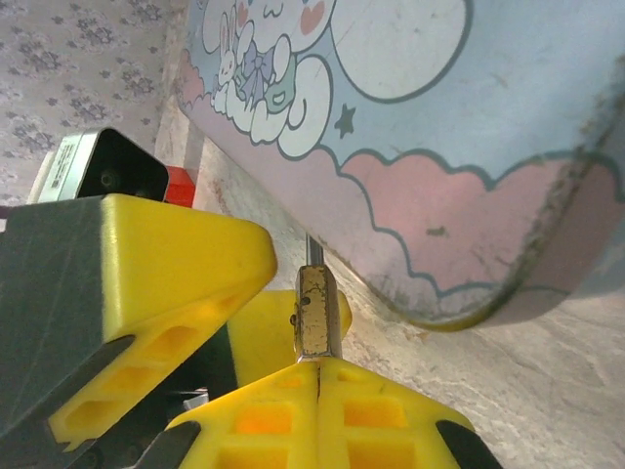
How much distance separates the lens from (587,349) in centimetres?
9.7

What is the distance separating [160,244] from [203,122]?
0.068 m

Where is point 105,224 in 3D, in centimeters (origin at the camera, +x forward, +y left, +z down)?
(8.1, 4.4, -0.2)

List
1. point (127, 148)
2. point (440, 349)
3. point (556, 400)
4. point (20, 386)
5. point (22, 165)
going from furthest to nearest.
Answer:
1. point (22, 165)
2. point (127, 148)
3. point (440, 349)
4. point (556, 400)
5. point (20, 386)

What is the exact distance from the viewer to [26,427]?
72mm

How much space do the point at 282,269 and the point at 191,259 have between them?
0.493ft

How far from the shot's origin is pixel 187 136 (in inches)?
17.25

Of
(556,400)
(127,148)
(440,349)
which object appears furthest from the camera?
(127,148)

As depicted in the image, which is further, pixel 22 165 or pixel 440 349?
pixel 22 165

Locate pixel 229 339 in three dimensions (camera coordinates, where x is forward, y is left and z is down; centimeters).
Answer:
(14.9, 3.3, 4.1)

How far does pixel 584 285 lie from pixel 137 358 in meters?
0.110

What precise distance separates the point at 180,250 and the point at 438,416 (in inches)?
2.40

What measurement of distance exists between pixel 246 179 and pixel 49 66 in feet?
1.550

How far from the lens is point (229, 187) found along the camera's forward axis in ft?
1.041

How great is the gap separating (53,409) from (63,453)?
2.0 centimetres

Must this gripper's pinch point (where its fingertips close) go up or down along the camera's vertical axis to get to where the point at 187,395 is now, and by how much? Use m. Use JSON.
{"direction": "down", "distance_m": 0.024}

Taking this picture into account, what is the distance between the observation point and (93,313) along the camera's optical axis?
7.3 centimetres

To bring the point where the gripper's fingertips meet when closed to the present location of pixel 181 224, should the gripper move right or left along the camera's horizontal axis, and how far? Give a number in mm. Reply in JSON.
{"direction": "left", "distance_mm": 32}

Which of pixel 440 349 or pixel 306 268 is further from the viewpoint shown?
pixel 440 349

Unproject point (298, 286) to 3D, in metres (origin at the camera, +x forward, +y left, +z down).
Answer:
(0.106, 0.004, 0.014)

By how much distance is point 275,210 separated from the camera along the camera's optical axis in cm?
24.5

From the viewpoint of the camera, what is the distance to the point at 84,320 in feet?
0.241

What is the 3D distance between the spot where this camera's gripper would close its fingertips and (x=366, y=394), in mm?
23

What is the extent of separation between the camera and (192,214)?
3.55 inches

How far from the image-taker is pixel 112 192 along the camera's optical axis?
0.513 ft

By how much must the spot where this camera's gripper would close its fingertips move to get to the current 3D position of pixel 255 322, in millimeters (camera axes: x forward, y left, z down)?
(65, 25, 1)
